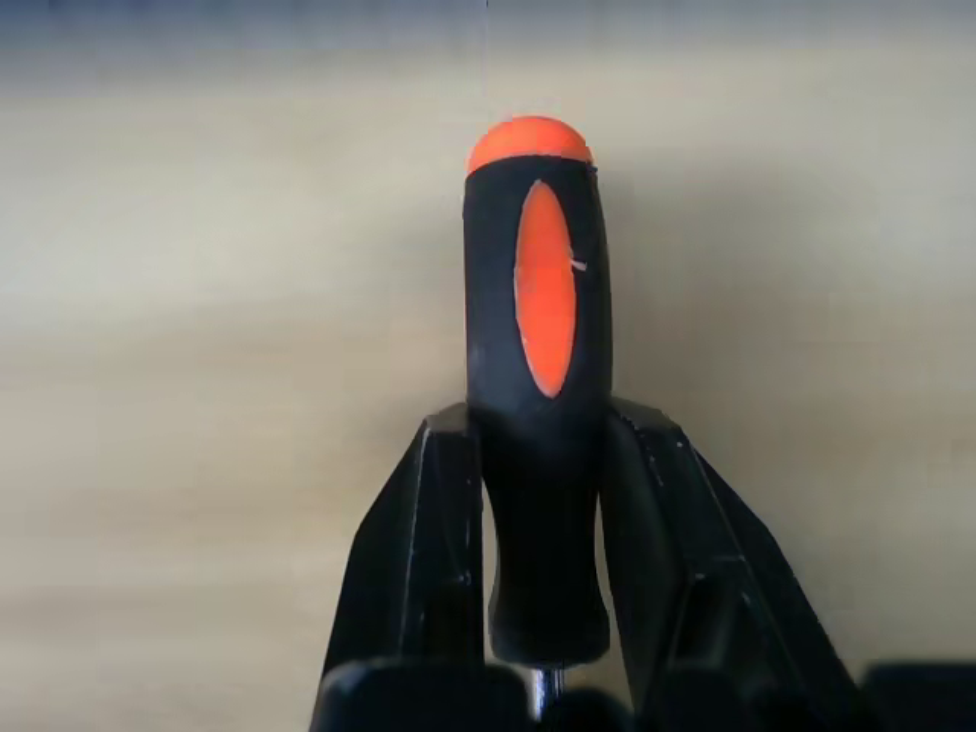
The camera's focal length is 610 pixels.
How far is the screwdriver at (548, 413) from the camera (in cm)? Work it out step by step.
Real size ≈ 2.0 cm
Endpoints: (470, 415), (604, 412)
Size in the image = √((604 - 470)² + (415 - 412)²) = 134 px
Distance from the camera = focal length × real size / size in the image = 610 × 2.0 / 134 = 9.1 cm
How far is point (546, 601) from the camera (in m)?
0.092
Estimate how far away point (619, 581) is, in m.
0.083
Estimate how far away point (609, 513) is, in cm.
8.9
